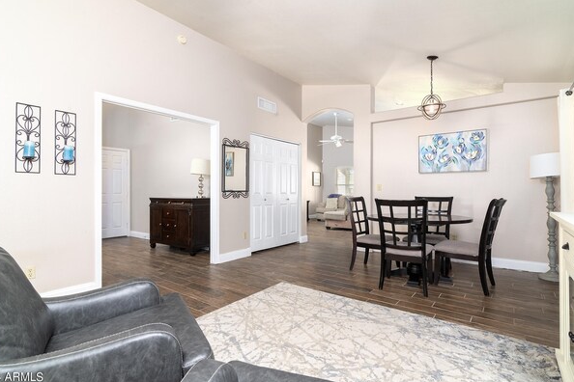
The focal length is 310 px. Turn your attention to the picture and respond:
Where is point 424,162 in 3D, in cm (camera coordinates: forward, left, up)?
(516, -230, 48)

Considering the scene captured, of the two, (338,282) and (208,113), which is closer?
(338,282)

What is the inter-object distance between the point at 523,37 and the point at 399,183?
265 centimetres

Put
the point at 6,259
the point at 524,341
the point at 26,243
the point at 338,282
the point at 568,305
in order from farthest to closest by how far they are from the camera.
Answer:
the point at 338,282
the point at 26,243
the point at 524,341
the point at 568,305
the point at 6,259

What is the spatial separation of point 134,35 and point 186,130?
2.94 meters

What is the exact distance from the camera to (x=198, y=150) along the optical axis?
20.2 feet

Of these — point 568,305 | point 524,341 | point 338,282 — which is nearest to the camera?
point 568,305

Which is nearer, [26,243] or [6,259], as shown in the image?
[6,259]

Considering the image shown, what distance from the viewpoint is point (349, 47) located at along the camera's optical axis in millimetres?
4174

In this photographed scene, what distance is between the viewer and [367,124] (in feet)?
18.6

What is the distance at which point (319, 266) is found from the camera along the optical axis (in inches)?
174

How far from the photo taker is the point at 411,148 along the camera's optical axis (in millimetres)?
5306

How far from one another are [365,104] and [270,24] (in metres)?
2.61

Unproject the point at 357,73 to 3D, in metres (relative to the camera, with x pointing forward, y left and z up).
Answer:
(5.15, -1.17, 1.97)

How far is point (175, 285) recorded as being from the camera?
11.5 feet

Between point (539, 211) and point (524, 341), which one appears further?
point (539, 211)

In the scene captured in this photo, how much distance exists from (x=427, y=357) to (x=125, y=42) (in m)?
4.08

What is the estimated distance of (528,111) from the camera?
4312 mm

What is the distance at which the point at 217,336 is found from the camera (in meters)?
2.31

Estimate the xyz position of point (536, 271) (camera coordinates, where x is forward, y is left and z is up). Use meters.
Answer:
(4.23, -3.39, -1.10)

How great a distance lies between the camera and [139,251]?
5.44m

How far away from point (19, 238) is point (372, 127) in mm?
5214

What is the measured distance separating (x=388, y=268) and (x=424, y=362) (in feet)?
6.71
